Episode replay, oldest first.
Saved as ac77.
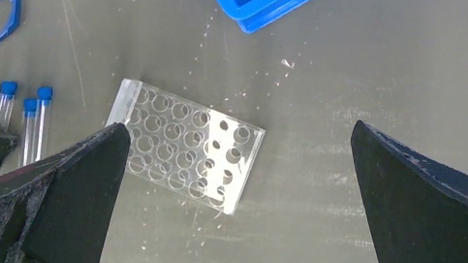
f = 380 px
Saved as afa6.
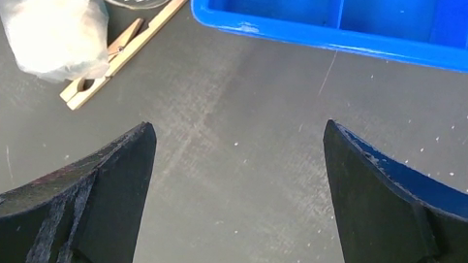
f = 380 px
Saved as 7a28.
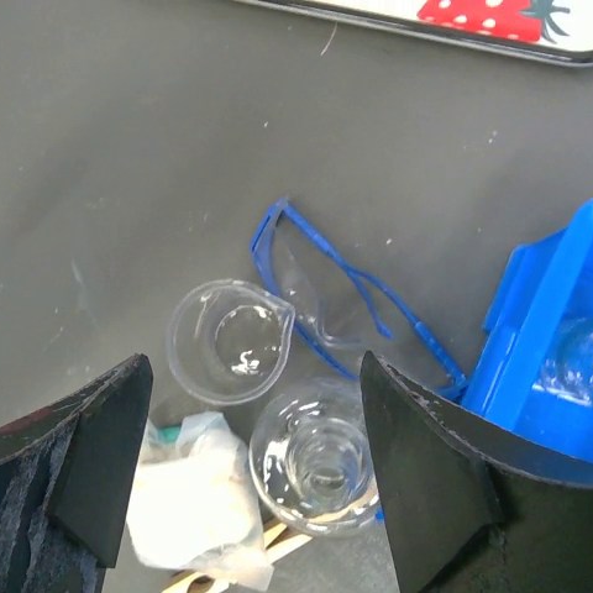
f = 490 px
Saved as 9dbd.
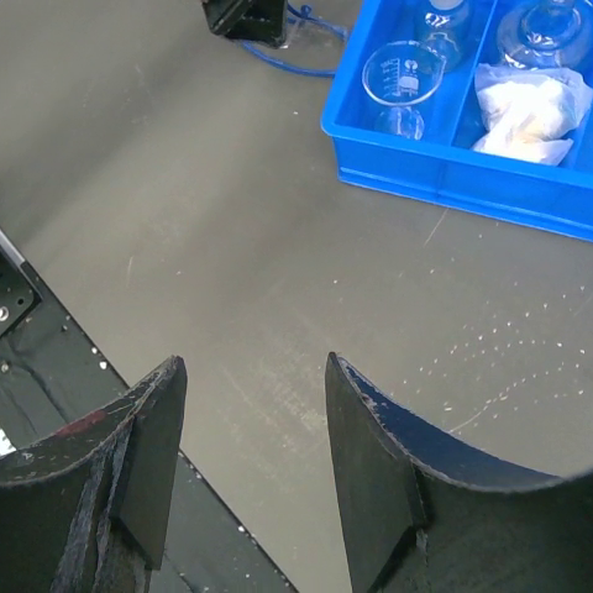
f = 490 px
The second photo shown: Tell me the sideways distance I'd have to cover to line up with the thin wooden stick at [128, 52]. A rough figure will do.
I'd say 90 mm to the left.

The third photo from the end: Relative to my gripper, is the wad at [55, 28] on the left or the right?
The wad at [55, 28]? left.

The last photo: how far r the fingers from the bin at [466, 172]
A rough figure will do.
About 266 mm straight-line.

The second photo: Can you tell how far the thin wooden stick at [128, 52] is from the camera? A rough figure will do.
The depth is 298 mm.

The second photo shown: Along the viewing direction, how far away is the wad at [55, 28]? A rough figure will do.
Its depth is about 271 mm.

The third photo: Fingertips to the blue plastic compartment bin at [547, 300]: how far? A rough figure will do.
approx 127 mm

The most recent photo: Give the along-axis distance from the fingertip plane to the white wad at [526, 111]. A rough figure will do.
Close to 252 mm.

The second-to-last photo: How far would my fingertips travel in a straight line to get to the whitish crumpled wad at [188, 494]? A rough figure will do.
The fingertips are 131 mm from the whitish crumpled wad at [188, 494].

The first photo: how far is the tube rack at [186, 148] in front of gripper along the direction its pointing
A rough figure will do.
About 101 mm, forward only.

